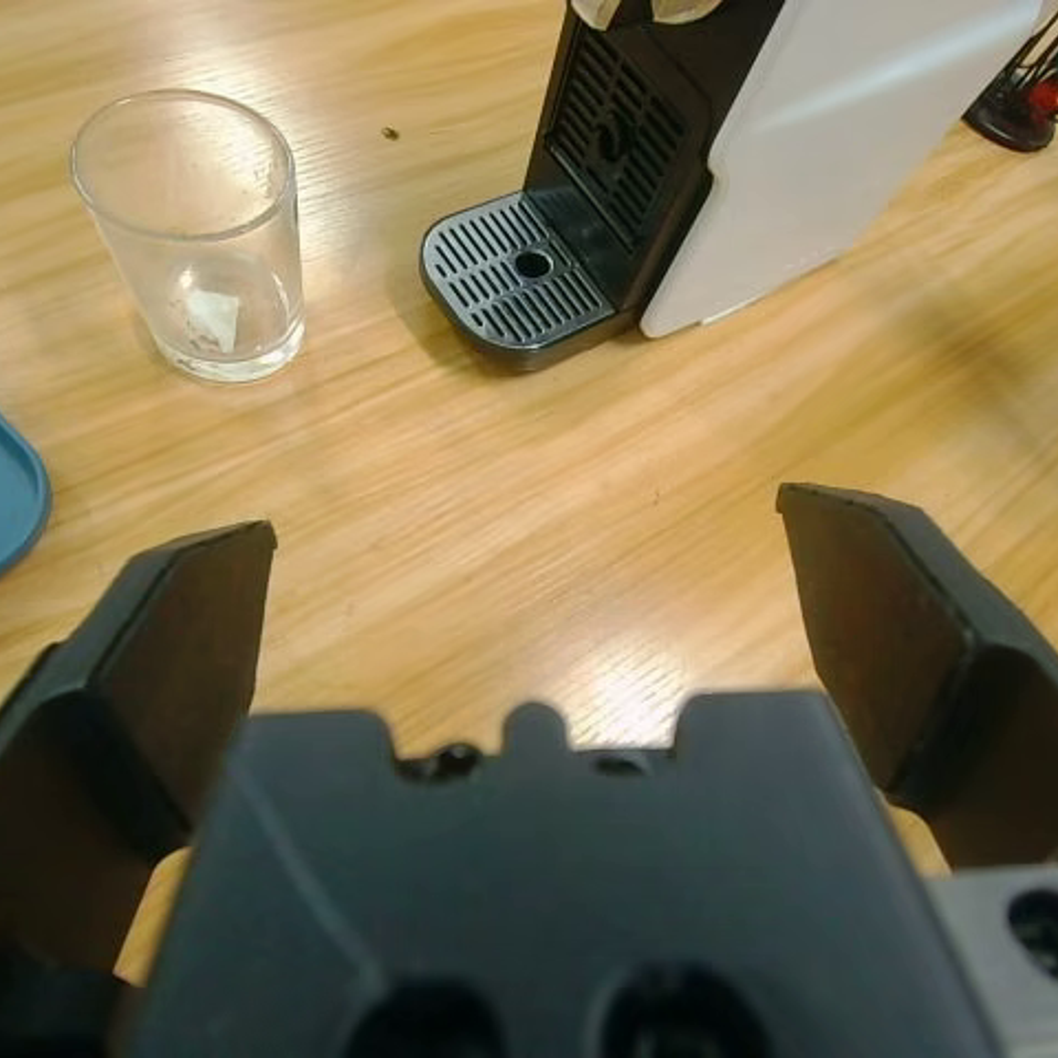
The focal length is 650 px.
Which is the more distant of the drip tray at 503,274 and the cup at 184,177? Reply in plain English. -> When the drip tray at 503,274 and the cup at 184,177 are compared by camera distance, the farther is the drip tray.
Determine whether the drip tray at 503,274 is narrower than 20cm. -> yes
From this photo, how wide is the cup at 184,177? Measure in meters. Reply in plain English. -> The width across the cup at 184,177 works out to 0.070m.
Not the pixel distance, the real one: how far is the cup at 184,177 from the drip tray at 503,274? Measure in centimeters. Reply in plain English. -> Measured in 3D, the distance from the cup at 184,177 to the drip tray at 503,274 is 13.9cm.
